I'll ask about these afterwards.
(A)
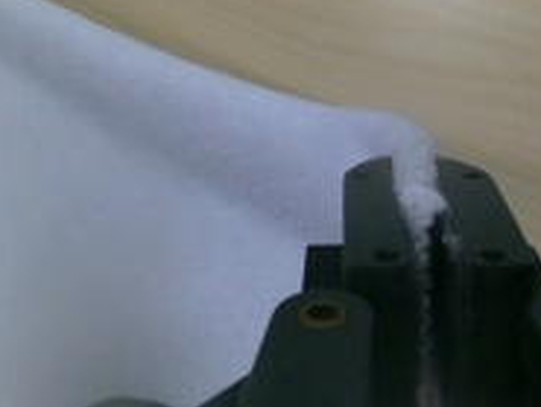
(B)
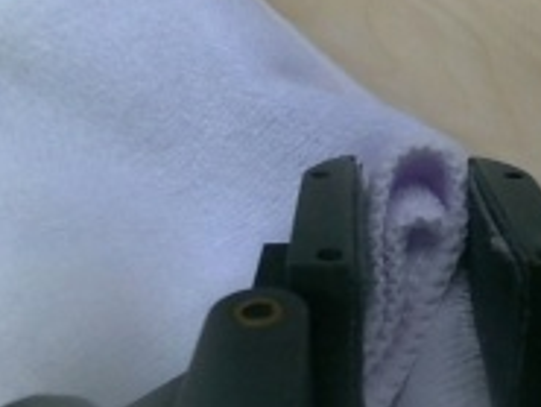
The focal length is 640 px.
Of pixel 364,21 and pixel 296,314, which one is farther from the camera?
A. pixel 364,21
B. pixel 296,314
A
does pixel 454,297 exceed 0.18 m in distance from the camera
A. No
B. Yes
A
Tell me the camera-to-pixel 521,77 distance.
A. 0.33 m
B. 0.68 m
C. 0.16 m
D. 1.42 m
C
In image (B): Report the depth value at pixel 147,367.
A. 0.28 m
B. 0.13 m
B
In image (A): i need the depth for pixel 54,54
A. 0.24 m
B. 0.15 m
A
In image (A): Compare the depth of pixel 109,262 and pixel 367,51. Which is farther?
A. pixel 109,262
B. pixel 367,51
B
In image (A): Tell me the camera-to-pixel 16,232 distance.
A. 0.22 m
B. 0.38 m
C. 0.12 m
A
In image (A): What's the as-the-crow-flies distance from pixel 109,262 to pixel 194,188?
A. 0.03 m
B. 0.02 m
A
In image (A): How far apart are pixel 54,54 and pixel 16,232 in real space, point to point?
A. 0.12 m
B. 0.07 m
B
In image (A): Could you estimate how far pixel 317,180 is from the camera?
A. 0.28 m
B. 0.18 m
B
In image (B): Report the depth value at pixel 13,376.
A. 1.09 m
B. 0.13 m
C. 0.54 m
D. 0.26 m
B
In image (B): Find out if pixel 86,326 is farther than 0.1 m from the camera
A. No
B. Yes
B
